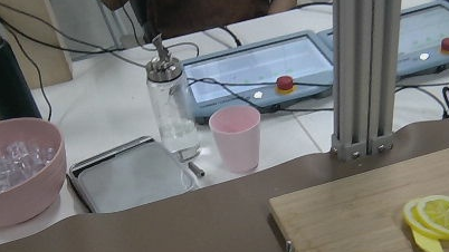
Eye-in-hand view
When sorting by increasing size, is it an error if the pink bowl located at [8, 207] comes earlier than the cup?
Yes.

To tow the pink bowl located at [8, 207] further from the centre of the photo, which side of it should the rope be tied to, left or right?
Left.

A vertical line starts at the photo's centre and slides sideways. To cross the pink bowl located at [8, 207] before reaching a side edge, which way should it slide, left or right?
Left.

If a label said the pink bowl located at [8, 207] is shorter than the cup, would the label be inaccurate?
Yes.

